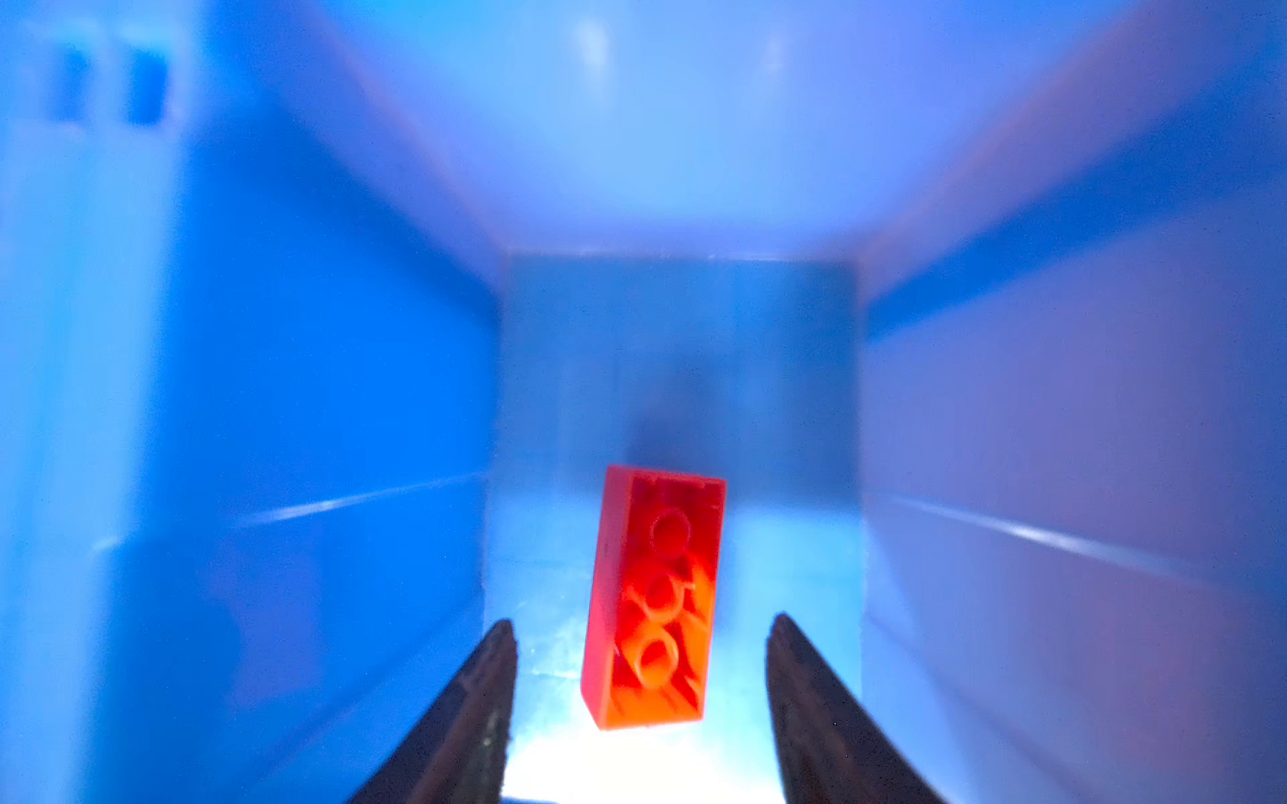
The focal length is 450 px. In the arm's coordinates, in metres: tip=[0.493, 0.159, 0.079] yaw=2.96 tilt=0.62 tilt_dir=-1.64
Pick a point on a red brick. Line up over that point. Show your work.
Red brick: pixel (651, 598)
Spot straight below the gripper: (638, 610)
Gap right in the image ≈ 0.003 m
Gap up in the image ≈ 0.003 m
Image right, in the arm's axes = (cos(yaw), sin(yaw)) = (cos(2.96), sin(2.96)) = (-0.984, 0.181)
Image up, in the arm's axes = (-sin(yaw), cos(yaw)) = (-0.181, -0.984)
Move = gap right × image right + gap up × image up = 0.003 × (-0.984, 0.181) + 0.003 × (-0.181, -0.984) = (-0.003, -0.002) m
Target = tip + move = (0.493, 0.159) + (-0.003, -0.002) = (0.490, 0.157) m
Length of the move = √((-0.003)² + (-0.002)²) = 0.004 m
Already lined up (within 0.02 m)? 0.004 < 0.02, so yes
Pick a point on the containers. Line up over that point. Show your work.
Containers: pixel (279, 349)
Spot straight below the gripper: (638, 610)
Gap right in the image ≈ -0.059 m
Gap up in the image ≈ 0.054 m
Image right, in the arm's axes = (cos(yaw), sin(yaw)) = (cos(2.96), sin(2.96)) = (-0.984, 0.181)
Image up, in the arm's axes = (-sin(yaw), cos(yaw)) = (-0.181, -0.984)
Move = gap right × image right + gap up × image up = -0.059 × (-0.984, 0.181) + 0.054 × (-0.181, -0.984) = (0.048, -0.064) m
Target = tip + move = (0.493, 0.159) + (0.048, -0.064) = (0.541, 0.095) m
Length of the move = √(0.048² + (-0.064)²) = 0.080 m
Already lined up (within 0.02 m)? 0.080 ≥ 0.02, so no
